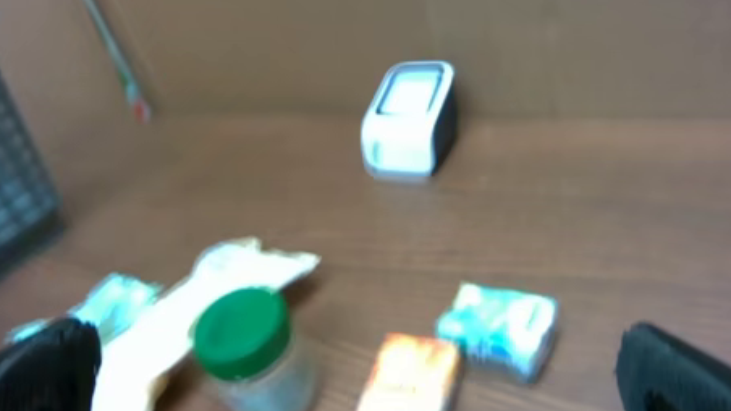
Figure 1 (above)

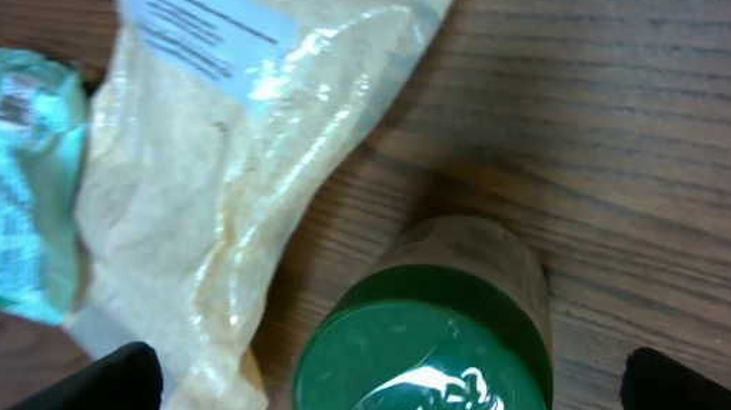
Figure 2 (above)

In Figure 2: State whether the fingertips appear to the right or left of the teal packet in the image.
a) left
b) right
b
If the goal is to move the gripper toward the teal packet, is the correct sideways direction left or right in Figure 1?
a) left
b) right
b
